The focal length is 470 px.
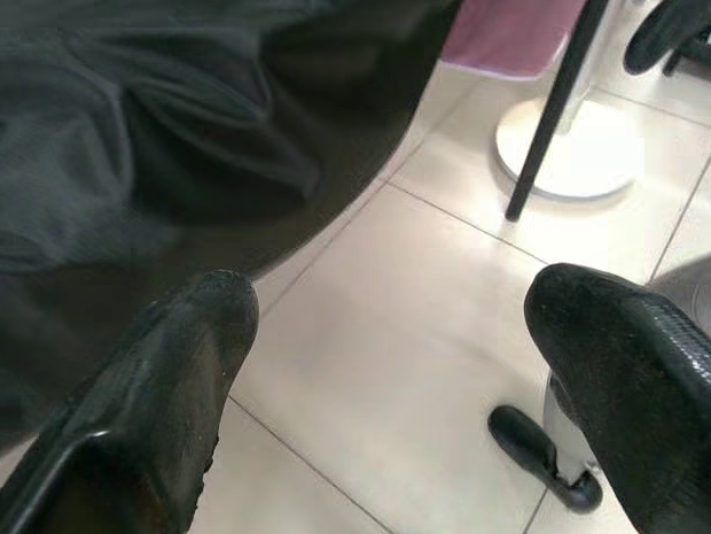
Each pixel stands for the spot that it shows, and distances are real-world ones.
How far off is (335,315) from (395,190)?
0.305 m

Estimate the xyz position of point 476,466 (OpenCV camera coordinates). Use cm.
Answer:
(18.2, 30.0, 69.8)

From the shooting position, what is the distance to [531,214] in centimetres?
94.0

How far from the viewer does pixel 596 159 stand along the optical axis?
3.278ft

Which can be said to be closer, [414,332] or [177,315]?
[177,315]

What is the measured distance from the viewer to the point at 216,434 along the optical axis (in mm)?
83

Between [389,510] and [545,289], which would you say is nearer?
[545,289]

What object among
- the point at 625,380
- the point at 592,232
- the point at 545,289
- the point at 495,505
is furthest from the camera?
the point at 592,232

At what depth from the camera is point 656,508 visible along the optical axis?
2.46 inches

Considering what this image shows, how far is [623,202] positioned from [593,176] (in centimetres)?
8.2

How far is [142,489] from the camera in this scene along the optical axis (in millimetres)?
58

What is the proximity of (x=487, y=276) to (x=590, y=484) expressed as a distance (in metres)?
0.368

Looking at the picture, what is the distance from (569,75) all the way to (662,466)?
0.692m

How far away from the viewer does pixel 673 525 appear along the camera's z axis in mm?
62

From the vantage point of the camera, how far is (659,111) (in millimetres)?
1072

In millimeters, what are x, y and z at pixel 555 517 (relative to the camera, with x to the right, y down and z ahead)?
(282, 353, 654)

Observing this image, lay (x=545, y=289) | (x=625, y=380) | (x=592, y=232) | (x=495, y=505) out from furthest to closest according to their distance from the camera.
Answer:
1. (x=592, y=232)
2. (x=495, y=505)
3. (x=545, y=289)
4. (x=625, y=380)

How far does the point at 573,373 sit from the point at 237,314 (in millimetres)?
63

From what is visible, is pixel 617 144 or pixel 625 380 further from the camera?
pixel 617 144

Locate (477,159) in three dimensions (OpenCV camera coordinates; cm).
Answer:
(26.6, -23.4, 101.1)

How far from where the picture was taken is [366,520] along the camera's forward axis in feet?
2.215

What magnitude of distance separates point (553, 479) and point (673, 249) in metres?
0.512

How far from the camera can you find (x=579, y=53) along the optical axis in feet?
1.975
